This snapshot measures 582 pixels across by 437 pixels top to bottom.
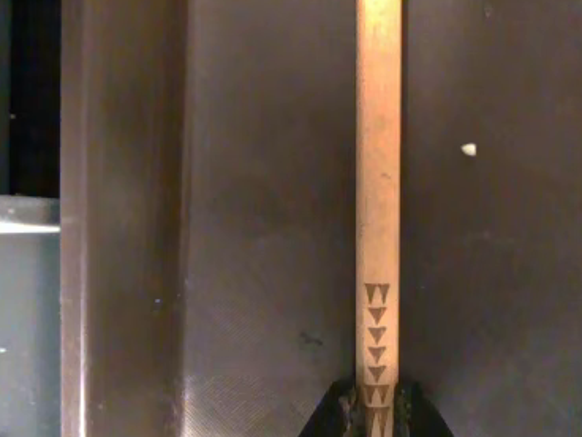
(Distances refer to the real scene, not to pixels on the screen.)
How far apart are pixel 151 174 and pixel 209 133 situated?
0.012 m

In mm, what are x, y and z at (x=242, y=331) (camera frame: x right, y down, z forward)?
(-9, 21, 98)

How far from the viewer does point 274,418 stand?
0.324 ft

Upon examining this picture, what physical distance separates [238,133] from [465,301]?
0.051 meters

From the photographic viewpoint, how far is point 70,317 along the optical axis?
0.085 metres

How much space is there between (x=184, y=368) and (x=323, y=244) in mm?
36

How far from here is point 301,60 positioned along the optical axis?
0.298 feet

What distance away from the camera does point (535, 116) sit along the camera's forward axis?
83mm

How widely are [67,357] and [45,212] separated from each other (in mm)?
23

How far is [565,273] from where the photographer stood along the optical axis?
0.084 metres

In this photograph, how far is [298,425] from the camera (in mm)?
98

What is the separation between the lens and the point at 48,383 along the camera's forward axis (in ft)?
0.291

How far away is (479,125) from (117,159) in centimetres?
6.0

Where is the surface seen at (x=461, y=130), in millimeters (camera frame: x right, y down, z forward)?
(29, -15, 85)

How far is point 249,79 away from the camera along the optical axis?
0.093 metres

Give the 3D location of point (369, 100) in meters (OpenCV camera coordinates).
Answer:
(0.013, -0.020, 0.086)

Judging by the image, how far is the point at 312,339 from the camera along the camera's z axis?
96 millimetres

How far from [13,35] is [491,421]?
0.112m
